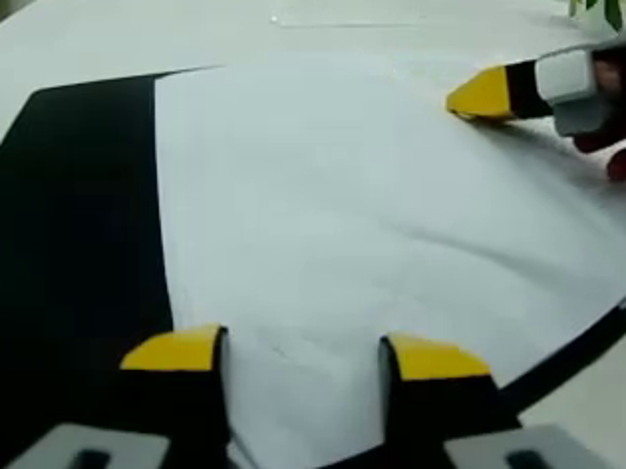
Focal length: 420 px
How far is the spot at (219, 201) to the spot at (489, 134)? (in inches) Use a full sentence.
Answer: The distance of the spot at (219, 201) from the spot at (489, 134) is about 7 inches.
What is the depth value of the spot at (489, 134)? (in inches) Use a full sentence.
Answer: By my estimate, the spot at (489, 134) is 9 inches from the camera.
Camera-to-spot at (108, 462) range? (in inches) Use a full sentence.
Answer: In this image, the depth of the spot at (108, 462) is roughly 2 inches.
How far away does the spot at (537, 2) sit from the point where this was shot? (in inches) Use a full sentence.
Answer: Measured from the camera, the spot at (537, 2) is 40 inches away.
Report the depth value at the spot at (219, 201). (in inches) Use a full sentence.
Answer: The range from the camera to the spot at (219, 201) is 7 inches.
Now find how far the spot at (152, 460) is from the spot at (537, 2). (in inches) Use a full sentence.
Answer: The vector from the spot at (537, 2) to the spot at (152, 460) has a length of 55 inches.
